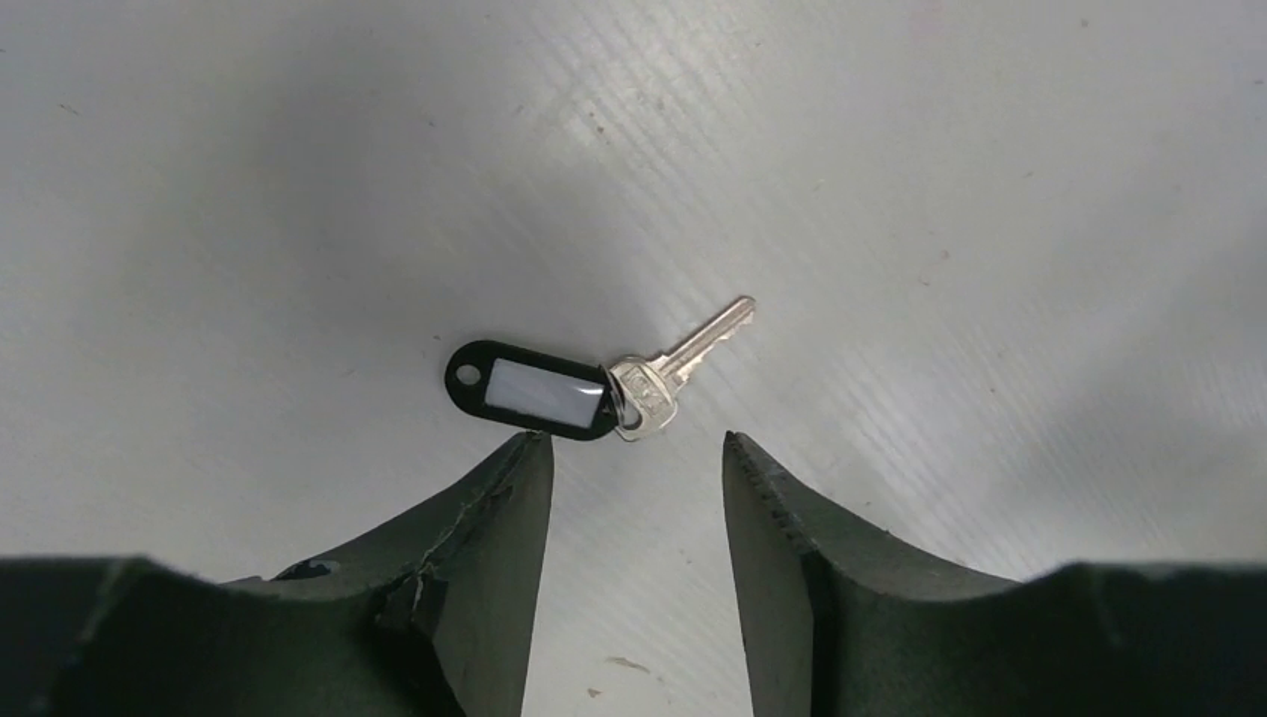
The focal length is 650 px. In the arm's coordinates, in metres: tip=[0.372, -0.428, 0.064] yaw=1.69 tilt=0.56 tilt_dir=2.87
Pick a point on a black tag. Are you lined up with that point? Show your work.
Black tag: at (531, 392)
Where the gripper would land: (607, 387)
Gap right in the image ≈ -0.020 m
Gap up in the image ≈ -0.001 m
Image right, in the arm's axes = (cos(yaw), sin(yaw)) = (cos(1.69), sin(1.69)) = (-0.119, 0.993)
Image up, in the arm's axes = (-sin(yaw), cos(yaw)) = (-0.993, -0.119)
Move = gap right * image right + gap up * image up = -0.020 * (-0.119, 0.993) + (-0.001) * (-0.993, -0.119) = (0.003, -0.020) m
New position = tip + move = (0.372, -0.428) + (0.003, -0.020) = (0.375, -0.448) m
Distance to move = sqrt(0.003^2 + (-0.020)^2) = 0.02022 m
Lined up (within 0.02 m)? 0.02022 >= 0.02, so no
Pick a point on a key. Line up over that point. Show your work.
Key: at (659, 378)
Where the gripper would land: (607, 387)
Gap right in the image ≈ 0.015 m
Gap up in the image ≈ 0.000 m
Image right, in the arm's axes = (cos(yaw), sin(yaw)) = (cos(1.69), sin(1.69)) = (-0.119, 0.993)
Image up, in the arm's axes = (-sin(yaw), cos(yaw)) = (-0.993, -0.119)
Move = gap right * image right + gap up * image up = 0.015 * (-0.119, 0.993) + 0.000 * (-0.993, -0.119) = (-0.002, 0.015) m
New position = tip + move = (0.372, -0.428) + (-0.002, 0.015) = (0.370, -0.413) m
Distance to move = sqrt((-0.002)^2 + 0.015^2) = 0.015 m
Already lined up (within 0.02 m)? 0.015 < 0.02, so yes
